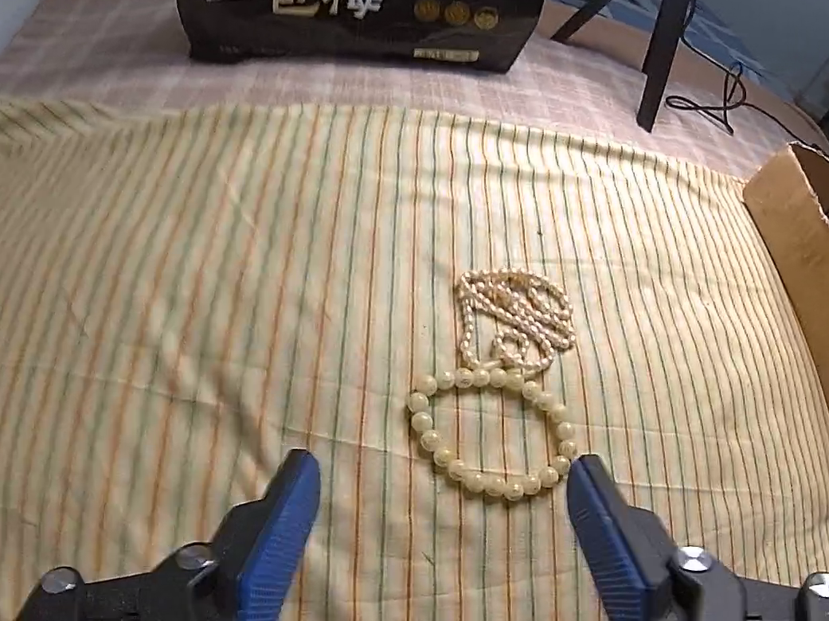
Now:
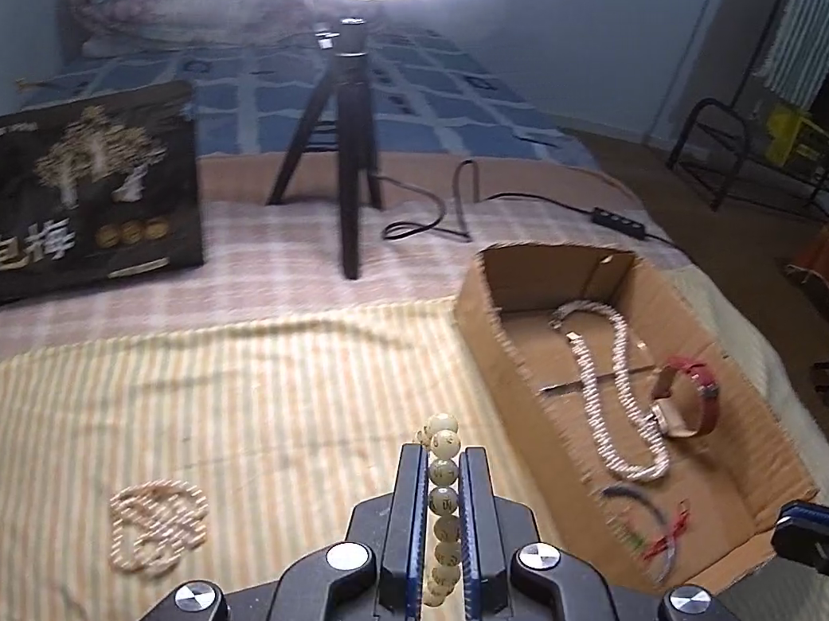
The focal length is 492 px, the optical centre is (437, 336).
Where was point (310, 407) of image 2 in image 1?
[651, 233]
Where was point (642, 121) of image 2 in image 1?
[798, 79]
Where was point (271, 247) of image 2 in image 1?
[573, 78]
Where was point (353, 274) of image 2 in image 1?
[649, 127]
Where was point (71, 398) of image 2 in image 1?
[385, 160]
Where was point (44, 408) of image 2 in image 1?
[346, 165]
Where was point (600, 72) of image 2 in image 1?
[770, 21]
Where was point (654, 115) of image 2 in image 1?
[811, 78]
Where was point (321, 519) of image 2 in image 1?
[680, 345]
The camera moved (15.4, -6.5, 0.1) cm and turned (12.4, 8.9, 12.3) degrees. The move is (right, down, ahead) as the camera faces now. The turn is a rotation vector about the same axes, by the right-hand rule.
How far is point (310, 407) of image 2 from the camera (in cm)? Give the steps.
Same point in image 1: (651, 233)
Lens distortion: too large to triangulate
Depth by eye: about 29.5 cm
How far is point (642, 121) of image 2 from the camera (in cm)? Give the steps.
Same point in image 1: (798, 79)
Lens distortion: too large to triangulate
Depth by eye: about 196.4 cm
